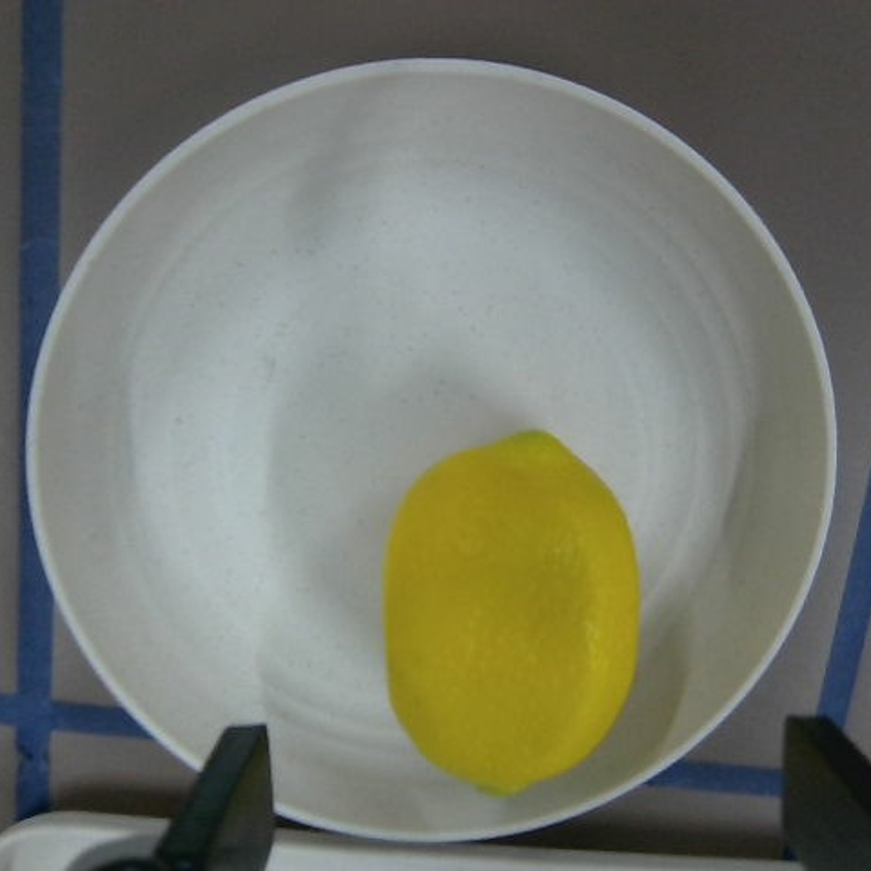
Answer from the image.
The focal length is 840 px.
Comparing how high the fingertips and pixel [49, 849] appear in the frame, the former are higher.
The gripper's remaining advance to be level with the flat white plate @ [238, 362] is 2.7 inches.
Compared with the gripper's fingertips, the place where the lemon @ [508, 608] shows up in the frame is higher.
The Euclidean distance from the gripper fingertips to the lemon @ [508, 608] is 1.2 inches.
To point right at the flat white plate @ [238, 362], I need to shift 2.7 inches to the left and 2.7 inches up.
